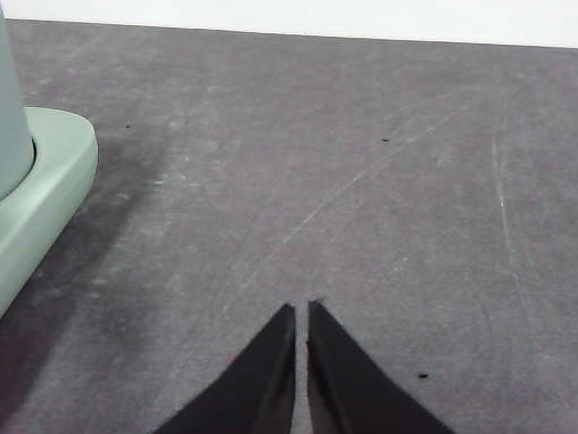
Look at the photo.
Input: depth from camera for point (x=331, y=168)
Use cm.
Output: 40.4
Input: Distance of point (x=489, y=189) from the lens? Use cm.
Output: 38.7
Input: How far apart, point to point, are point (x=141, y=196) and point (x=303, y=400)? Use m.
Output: 0.195
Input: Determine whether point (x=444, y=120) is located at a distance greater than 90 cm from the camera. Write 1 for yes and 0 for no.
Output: 0
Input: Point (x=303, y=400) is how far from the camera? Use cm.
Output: 23.6
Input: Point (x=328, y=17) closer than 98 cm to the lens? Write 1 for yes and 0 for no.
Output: 1
